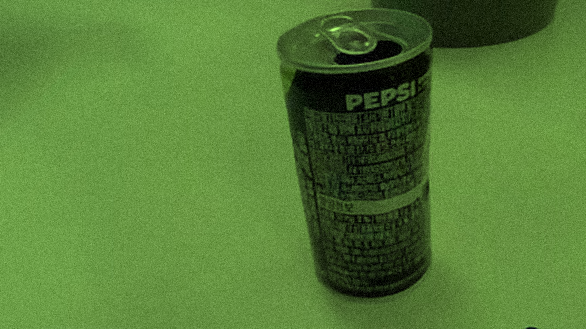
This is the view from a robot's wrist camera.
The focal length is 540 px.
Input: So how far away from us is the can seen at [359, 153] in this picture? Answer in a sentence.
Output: From the lens, the can seen at [359, 153] is about 0.176 metres away.
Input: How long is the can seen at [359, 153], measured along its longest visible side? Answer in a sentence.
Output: Along its longest axis, the can seen at [359, 153] measures 0.111 metres.
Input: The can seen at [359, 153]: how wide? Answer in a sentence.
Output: To grasp the can seen at [359, 153], the gripper must open about 0.049 metres.
